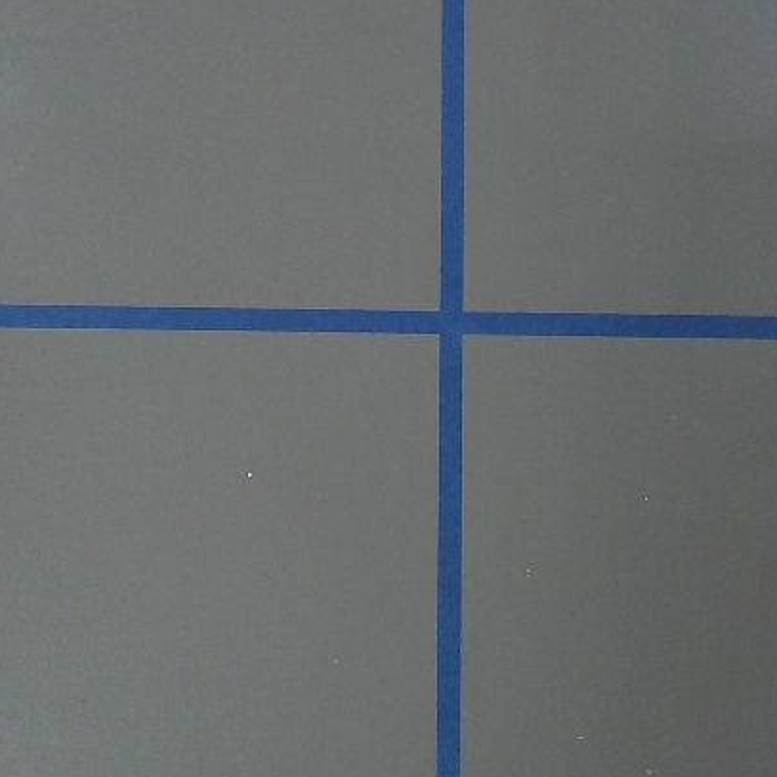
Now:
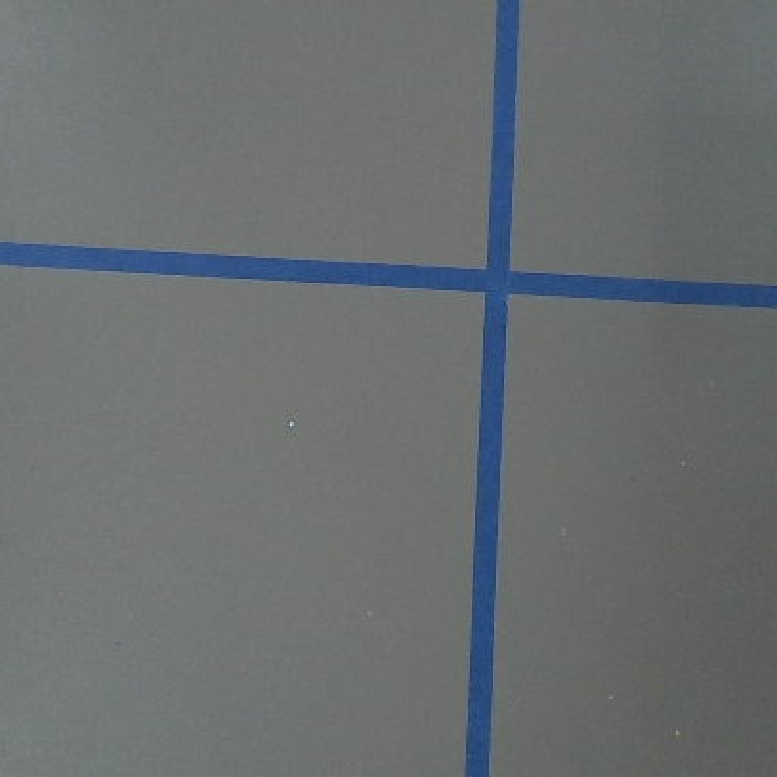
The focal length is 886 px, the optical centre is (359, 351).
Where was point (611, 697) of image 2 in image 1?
[582, 738]
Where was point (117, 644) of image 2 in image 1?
[84, 701]
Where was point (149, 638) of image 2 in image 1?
[116, 694]
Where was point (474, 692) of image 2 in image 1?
[443, 737]
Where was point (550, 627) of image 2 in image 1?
[518, 669]
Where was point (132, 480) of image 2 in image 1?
[93, 536]
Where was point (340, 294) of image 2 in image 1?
[295, 342]
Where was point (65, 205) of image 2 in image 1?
[16, 263]
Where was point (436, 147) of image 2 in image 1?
[385, 190]
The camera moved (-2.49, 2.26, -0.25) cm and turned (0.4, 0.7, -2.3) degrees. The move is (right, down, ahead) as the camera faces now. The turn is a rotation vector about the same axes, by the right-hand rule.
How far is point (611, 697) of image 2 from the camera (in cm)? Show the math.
Match in image 1: (582, 738)
Lens distortion: small
With the camera's turn undone = (582, 738) rotated by (-0.4, -0.7, 2.3) degrees = (555, 753)
Parallax in x = 555 - 611 = -56 px
Pixels from centre = 555 - 359 = 196 px
Depth = (focal length * move right - pixels from centre * move ahead) / parallax = (886 * (-2.49) - 196 * (-0.25)) / (-56) = (-2206.14 - (-49)) / (-56) = -2157.14 / (-56) = 38.5 cm
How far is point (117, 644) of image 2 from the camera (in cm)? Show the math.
Match in image 1: (84, 701)
Lens distortion: small
With the camera's turn undone = (84, 701) rotated by (-0.4, -0.7, 2.3) degrees = (57, 698)
Parallax in x = 57 - 117 = -60 px
Pixels from centre = 57 - 359 = -302 px
Depth = (focal length * move right - pixels from centre * move ahead) / parallax = (886 * (-2.49) - (-302) * (-0.25)) / (-60) = (-2206.14 - 75.5) / (-60) = -2281.64 / (-60) = 38.0 cm
